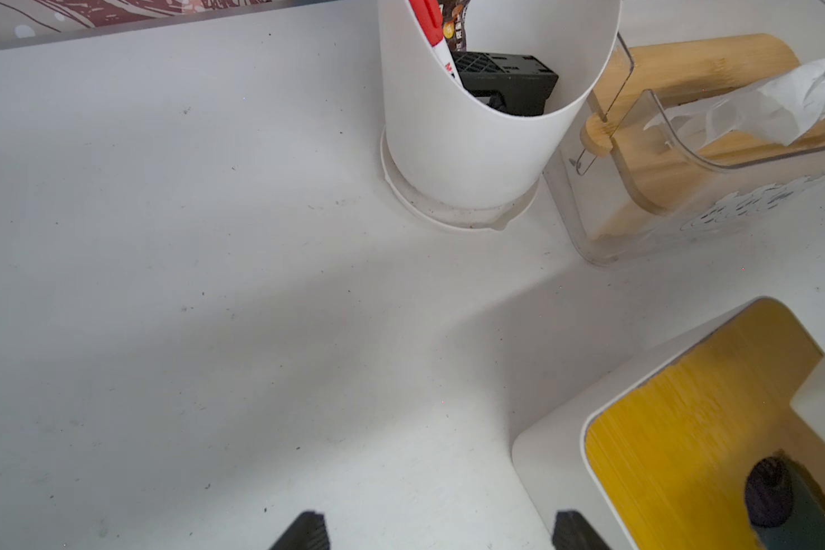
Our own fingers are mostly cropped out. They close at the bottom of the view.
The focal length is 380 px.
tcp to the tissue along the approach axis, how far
Close to 130mm.

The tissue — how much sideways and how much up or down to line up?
I'd say 151mm to the right and 89mm up.

